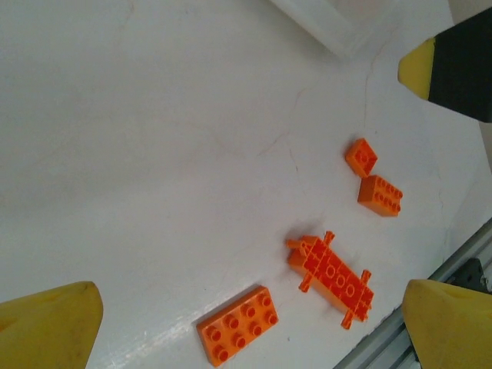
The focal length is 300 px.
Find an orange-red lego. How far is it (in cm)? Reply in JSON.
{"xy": [241, 322], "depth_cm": 23.0}
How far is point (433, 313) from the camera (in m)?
0.080
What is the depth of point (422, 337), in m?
0.085
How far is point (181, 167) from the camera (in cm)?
22.9
